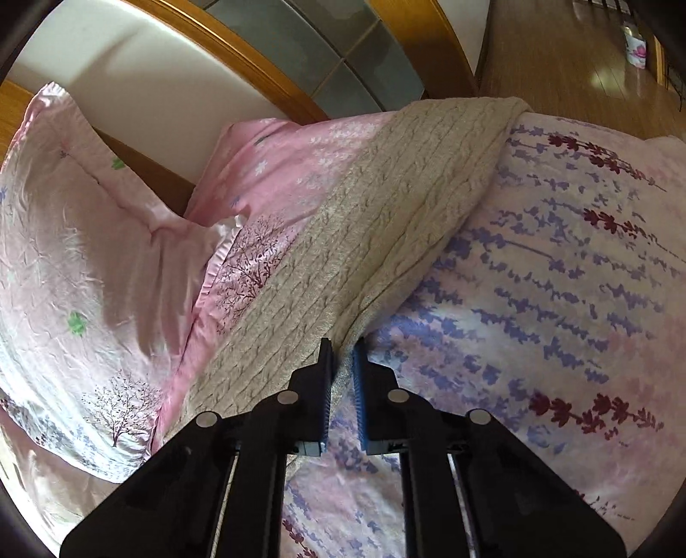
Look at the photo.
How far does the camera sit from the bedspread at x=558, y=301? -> 87 mm
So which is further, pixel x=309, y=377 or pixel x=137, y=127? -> pixel x=137, y=127
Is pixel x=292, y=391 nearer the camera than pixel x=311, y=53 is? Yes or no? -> yes
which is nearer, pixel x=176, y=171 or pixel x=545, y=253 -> pixel x=545, y=253
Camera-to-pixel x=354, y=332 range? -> 122 mm
